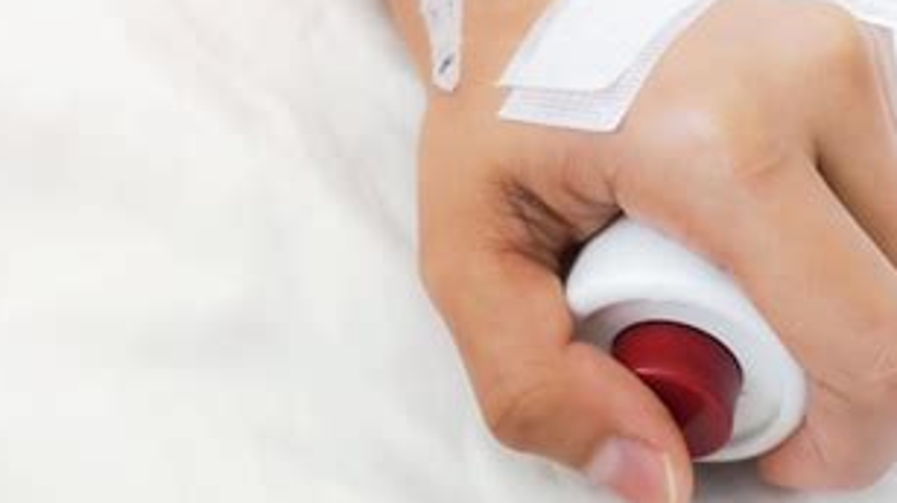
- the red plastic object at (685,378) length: 2.2 centimetres
